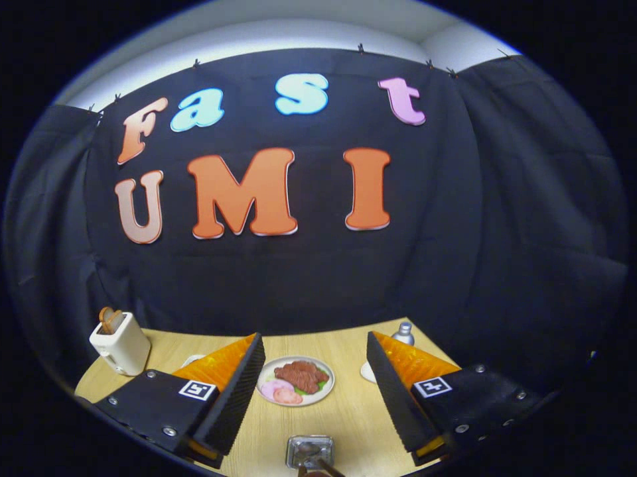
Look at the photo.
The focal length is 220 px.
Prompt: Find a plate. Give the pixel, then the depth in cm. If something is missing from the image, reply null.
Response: [296, 380], 44 centimeters

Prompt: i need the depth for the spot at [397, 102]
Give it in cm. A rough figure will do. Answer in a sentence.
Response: The spot at [397, 102] sits 57 centimeters from the camera.

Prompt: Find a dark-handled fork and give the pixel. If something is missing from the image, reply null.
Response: null

